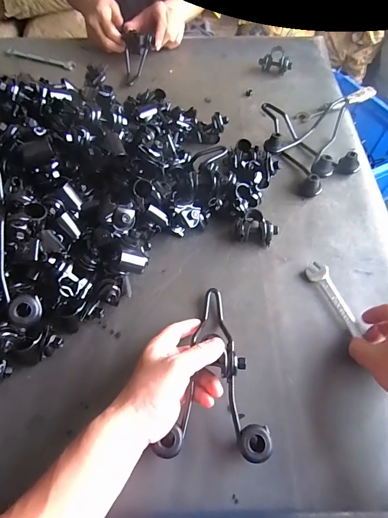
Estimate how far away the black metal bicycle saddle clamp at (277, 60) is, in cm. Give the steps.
Endpoints: (261, 69), (285, 53)
Physical size ≈ 6.1 cm
Size in pixels = sqrt((285 - 261)^2 + (69 - 53)^2) = 29 px
Focal length ≈ 330 px
Distance = focal length * physical size / size in pixels = 330 * 6.1 / 29 = 69.4 cm
